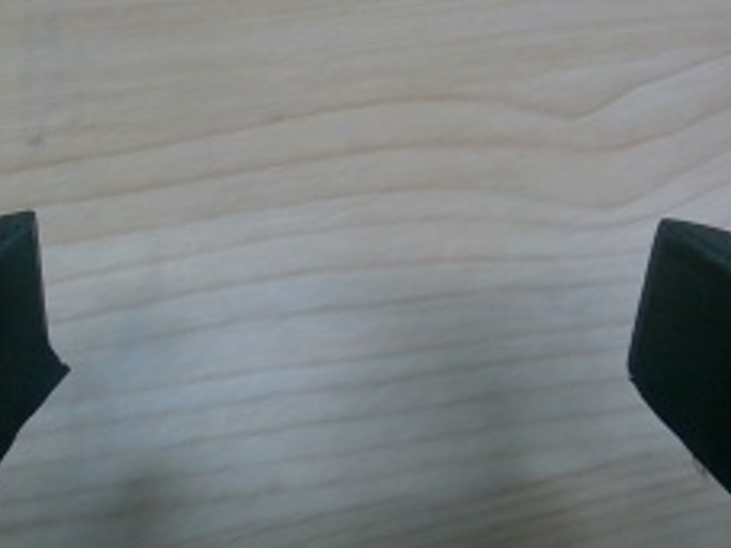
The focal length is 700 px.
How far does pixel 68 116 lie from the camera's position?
149mm

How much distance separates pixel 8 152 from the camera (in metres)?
0.143

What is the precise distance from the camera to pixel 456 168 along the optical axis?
0.482 ft

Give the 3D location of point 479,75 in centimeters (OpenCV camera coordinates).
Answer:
(2.6, -4.6, 16.1)

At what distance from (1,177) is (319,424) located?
8.6 cm

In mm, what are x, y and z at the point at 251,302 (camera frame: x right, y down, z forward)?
(-21, 5, 128)

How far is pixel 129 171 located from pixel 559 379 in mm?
93

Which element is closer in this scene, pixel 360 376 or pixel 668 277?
pixel 668 277

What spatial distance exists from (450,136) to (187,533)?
0.310 ft

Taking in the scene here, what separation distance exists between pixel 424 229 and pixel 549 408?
40mm

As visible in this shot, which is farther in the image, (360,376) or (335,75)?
(335,75)

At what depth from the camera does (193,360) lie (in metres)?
0.121

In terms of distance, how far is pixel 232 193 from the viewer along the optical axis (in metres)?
0.140

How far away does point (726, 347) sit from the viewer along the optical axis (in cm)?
8.2

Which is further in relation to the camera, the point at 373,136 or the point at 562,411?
the point at 373,136

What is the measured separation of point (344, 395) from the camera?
0.120 metres

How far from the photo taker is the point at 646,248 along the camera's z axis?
0.139 meters

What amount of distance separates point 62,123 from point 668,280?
0.409 ft

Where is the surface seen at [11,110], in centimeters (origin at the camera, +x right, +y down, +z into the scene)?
(-8.2, -3.8, 14.9)

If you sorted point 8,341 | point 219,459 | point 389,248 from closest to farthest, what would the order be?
point 8,341, point 219,459, point 389,248

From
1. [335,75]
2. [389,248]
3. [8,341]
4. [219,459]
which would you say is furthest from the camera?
[335,75]

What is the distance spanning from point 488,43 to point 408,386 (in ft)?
0.293

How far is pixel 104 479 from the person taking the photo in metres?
0.110
